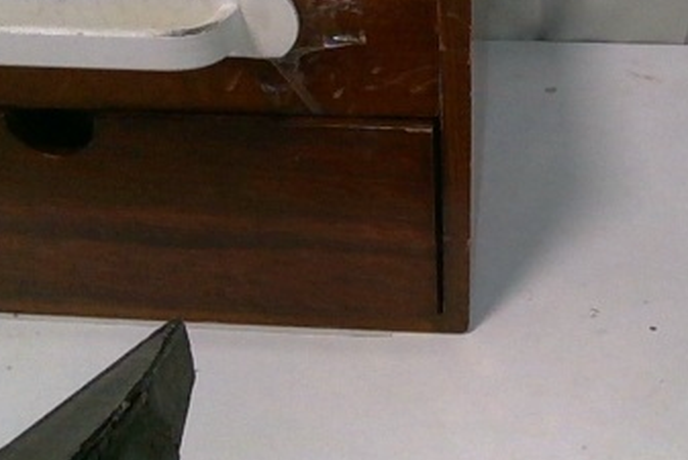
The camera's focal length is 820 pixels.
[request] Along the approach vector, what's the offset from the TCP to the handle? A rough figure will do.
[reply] about 22 centimetres
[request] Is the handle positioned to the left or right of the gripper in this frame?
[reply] left
